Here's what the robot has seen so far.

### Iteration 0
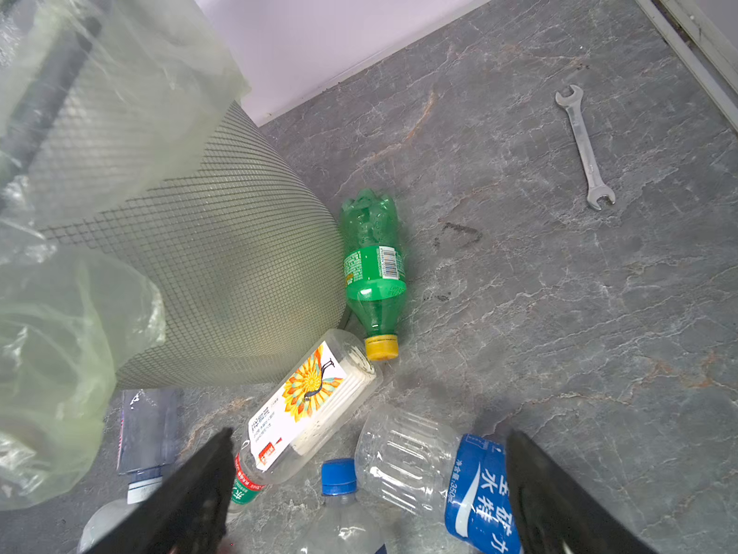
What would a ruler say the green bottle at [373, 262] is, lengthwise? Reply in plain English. I'd guess 16.9 centimeters.

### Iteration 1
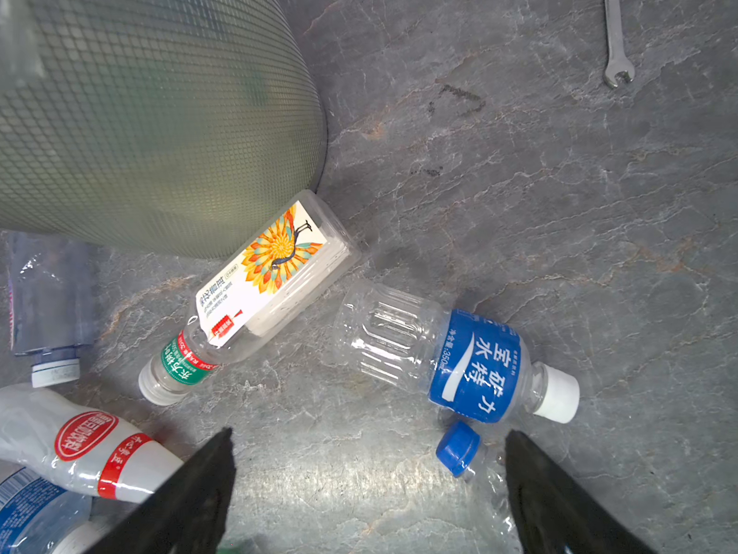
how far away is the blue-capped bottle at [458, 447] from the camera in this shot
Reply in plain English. The blue-capped bottle at [458, 447] sits about 21.3 centimeters away.
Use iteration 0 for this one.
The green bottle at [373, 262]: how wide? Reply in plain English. 5.8 centimeters
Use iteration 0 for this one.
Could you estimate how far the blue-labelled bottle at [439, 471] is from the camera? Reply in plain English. The camera is 22.1 centimeters from the blue-labelled bottle at [439, 471].
